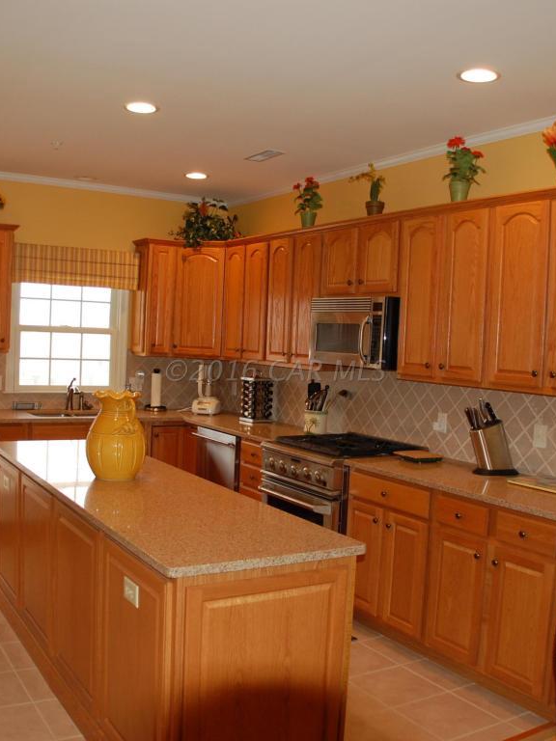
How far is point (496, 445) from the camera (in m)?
4.525
